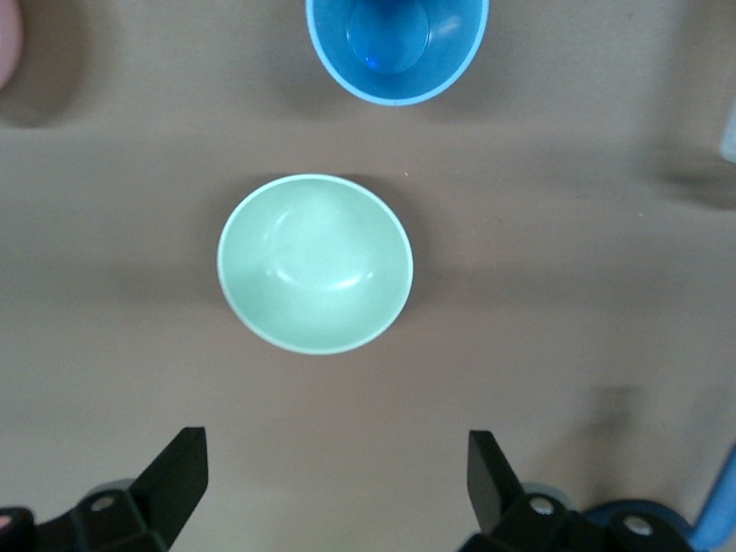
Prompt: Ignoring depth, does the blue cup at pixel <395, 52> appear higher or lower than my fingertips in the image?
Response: higher

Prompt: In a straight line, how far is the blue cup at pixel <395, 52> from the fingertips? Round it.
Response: 25 centimeters

